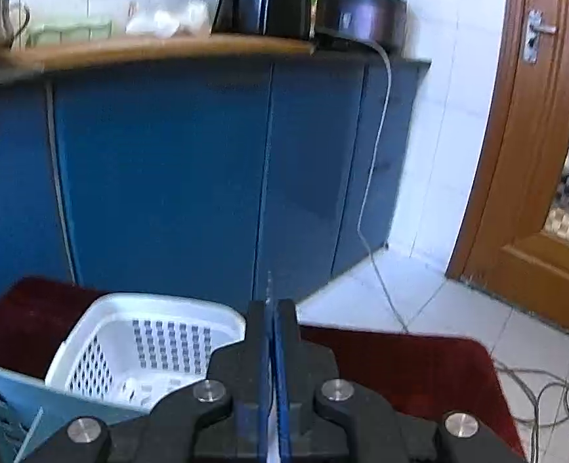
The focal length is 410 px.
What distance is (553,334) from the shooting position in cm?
121.8

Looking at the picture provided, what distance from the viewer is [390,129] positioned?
1.304 meters

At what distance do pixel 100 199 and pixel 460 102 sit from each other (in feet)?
3.961

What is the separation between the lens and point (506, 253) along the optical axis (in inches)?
51.87

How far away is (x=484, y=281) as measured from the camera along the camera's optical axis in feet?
4.651

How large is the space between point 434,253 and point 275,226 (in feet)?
2.687

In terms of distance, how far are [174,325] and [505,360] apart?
47.03 inches

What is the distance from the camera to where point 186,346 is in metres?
0.316

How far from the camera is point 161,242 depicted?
77.0cm

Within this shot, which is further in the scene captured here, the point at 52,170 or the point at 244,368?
the point at 52,170

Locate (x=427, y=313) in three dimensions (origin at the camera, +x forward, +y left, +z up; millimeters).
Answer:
(1327, -500, -290)

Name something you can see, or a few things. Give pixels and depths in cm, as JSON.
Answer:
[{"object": "white basket", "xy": [147, 345], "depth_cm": 31.8}]

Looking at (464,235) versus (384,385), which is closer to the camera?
(384,385)

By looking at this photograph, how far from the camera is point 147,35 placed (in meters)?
0.832

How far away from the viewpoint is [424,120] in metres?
1.394

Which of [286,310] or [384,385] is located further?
[384,385]

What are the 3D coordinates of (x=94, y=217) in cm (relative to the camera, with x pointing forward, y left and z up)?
(63.1, 32.2, 2.2)

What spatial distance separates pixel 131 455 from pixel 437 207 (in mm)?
1543
